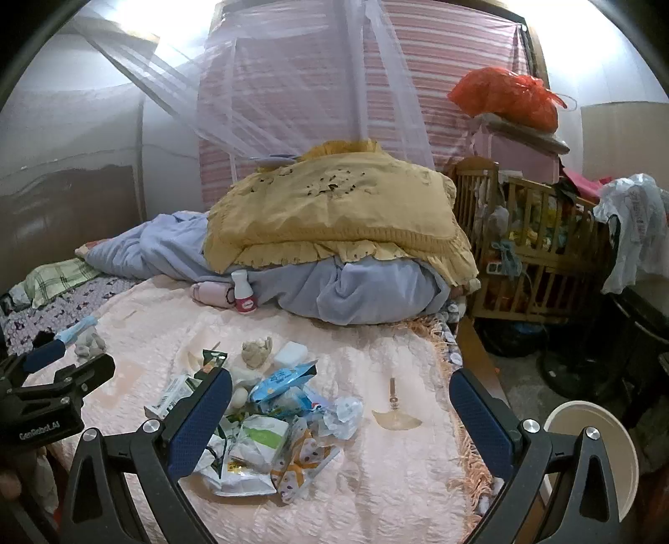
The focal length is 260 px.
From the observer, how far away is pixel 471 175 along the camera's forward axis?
102.4cm

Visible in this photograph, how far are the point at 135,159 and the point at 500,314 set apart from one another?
2.696 meters

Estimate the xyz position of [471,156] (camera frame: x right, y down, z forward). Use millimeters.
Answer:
(678, -704, 1026)

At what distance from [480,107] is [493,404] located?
4.664 ft

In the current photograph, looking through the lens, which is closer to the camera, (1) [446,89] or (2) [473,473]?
(2) [473,473]

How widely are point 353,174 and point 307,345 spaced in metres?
0.401

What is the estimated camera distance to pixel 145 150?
1.441m

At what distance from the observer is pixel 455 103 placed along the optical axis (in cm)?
101.3

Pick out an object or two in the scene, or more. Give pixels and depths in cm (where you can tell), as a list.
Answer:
- pink quilted bedspread (376, 494): 21.6 cm
- cream bin (624, 460)
- mosquito net (293, 84)
- wooden crib (531, 234): 82.0 cm
- blue snack packet (284, 379): 34.6 cm

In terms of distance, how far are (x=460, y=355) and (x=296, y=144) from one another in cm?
66.9

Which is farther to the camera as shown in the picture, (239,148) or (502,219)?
(502,219)

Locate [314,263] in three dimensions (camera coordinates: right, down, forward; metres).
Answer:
(-0.046, -0.072, 0.549)

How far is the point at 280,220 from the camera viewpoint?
21.67 inches

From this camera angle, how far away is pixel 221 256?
2.056 ft

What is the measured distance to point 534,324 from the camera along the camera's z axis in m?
0.971

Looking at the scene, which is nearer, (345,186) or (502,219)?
(345,186)

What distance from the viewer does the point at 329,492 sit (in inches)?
8.90

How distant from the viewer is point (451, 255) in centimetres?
48.1
